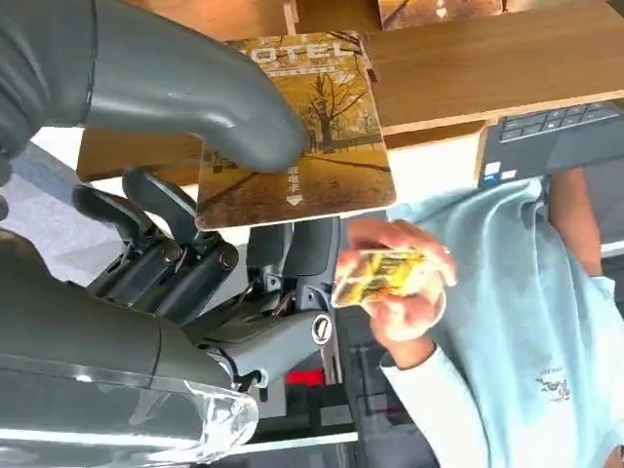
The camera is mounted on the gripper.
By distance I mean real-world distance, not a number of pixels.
the point at (99, 241) ↔ the point at (50, 163) distance: 26.7 in
estimated 3D distance, the point at (570, 114) to the point at (493, 158): 3.4 in
more distant: the point at (50, 163) or the point at (570, 114): the point at (50, 163)
the point at (493, 158) z distance from camera: 19.8 in
the point at (562, 166) z distance from camera: 21.2 in
